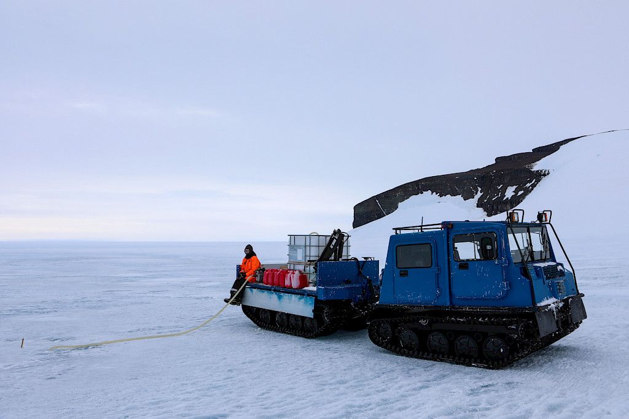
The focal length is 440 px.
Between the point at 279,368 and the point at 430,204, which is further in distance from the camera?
the point at 430,204

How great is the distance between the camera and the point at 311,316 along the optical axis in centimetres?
976

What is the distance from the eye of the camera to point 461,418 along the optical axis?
209 inches

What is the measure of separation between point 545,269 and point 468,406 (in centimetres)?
317

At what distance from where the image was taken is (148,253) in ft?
251

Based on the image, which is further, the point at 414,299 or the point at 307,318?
the point at 307,318

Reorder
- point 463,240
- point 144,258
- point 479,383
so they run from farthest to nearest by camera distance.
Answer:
point 144,258 > point 463,240 > point 479,383

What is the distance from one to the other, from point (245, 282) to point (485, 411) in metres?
7.42

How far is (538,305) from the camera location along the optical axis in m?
6.92

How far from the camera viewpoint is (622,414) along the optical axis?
17.5ft

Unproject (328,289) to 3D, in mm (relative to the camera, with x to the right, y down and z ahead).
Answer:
(297, 1727, 9508)

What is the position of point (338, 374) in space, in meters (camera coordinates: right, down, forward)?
(0.39, 2.70, 7.23)

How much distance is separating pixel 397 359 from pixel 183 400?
3.90m

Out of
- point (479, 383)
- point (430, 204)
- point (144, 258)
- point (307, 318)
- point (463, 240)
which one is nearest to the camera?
point (479, 383)

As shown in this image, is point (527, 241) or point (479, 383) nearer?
point (479, 383)

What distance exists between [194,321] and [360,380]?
6801 mm

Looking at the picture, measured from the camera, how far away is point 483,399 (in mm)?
5887

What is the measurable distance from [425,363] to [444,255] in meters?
1.93

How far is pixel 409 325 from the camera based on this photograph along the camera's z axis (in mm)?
8219

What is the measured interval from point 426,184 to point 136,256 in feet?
137

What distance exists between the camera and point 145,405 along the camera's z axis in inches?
233

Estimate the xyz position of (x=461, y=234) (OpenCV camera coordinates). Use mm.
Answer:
(2588, 443, 7793)

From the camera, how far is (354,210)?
79.2 m
